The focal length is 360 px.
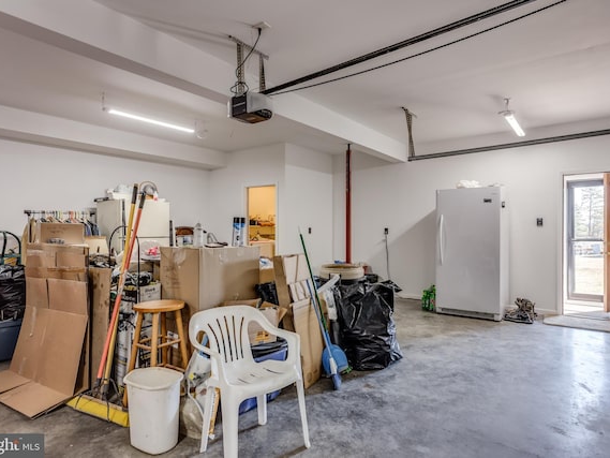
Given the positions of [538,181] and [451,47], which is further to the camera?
[538,181]

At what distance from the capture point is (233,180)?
6920 millimetres

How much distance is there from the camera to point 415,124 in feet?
16.8

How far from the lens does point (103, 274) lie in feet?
8.90

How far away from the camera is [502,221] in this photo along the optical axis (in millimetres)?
4946

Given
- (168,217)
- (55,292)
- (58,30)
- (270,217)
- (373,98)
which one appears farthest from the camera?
(270,217)

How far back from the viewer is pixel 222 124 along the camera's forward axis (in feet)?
17.0

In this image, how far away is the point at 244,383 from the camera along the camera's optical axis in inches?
79.1

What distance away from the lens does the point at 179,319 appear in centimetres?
255

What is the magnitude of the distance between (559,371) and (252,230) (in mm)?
5421

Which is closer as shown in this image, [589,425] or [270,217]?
[589,425]

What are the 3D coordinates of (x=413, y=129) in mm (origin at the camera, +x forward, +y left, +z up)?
(5328, -1611, 1480)

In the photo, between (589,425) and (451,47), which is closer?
(589,425)

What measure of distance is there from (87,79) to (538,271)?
618 centimetres

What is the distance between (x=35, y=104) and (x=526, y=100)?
5.79 metres

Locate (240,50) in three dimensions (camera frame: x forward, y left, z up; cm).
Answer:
(300, 53, 147)

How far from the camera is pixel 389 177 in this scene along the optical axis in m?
6.50

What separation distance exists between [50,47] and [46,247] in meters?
1.64

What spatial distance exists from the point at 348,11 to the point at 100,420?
3.20m

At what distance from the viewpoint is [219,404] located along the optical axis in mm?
2345

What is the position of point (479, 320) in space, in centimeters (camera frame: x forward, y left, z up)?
(493, -241, -126)

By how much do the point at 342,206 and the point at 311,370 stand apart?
446cm

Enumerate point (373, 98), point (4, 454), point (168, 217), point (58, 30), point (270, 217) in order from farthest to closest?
point (270, 217) → point (168, 217) → point (373, 98) → point (58, 30) → point (4, 454)
